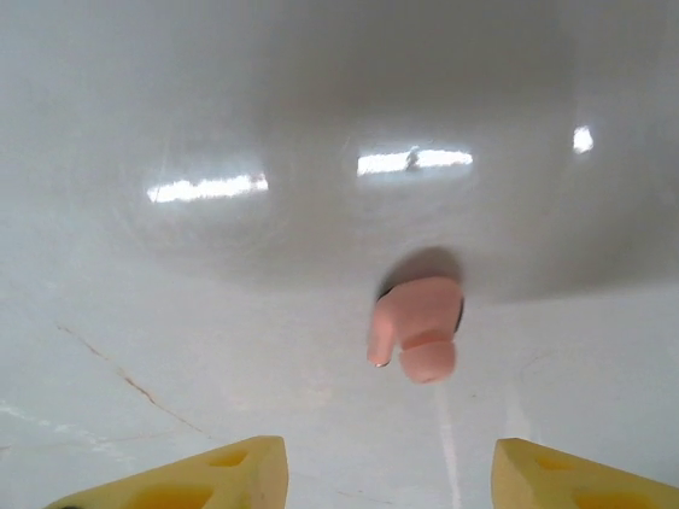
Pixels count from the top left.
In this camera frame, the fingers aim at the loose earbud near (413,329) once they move up.
